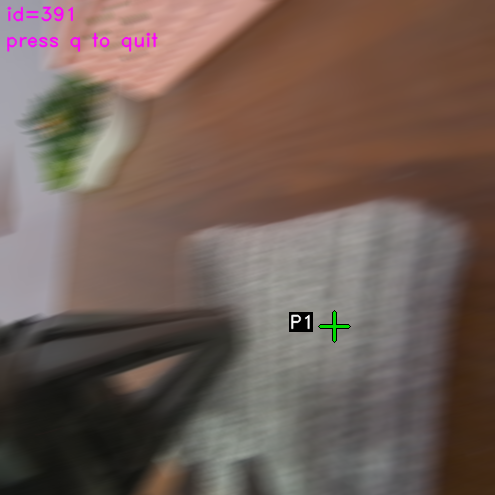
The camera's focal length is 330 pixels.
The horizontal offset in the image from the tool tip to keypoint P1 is 42 mm right.
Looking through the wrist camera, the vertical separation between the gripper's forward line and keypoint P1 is 30 mm up.
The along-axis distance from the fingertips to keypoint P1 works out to 30 mm.
